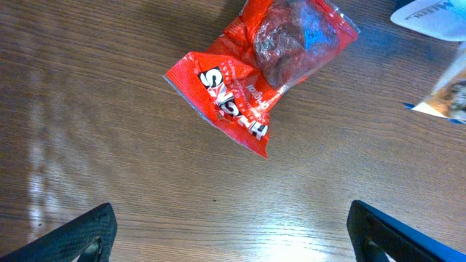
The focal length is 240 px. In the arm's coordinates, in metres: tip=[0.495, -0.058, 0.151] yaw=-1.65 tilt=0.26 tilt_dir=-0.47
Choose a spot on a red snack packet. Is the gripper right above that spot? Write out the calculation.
Red snack packet: at (287, 35)
Spot straight below the gripper: (218, 131)
Gap right in the image ≈ 0.056 m
Gap up in the image ≈ 0.090 m
Image right, in the arm's axes = (cos(yaw), sin(yaw)) = (cos(-1.65), sin(-1.65)) = (-0.079, -0.997)
Image up, in the arm's axes = (-sin(yaw), cos(yaw)) = (0.997, -0.079)
Move = gap right × image right + gap up × image up = 0.056 × (-0.079, -0.997) + 0.090 × (0.997, -0.079) = (0.085, -0.063) m
New position = tip + move = (0.495, -0.058) + (0.085, -0.063) = (0.580, -0.121) m
Distance to move = √(0.085² + (-0.063)²) = 0.106 m
Lined up (within 0.02 m)? 0.106 ≥ 0.02, so no
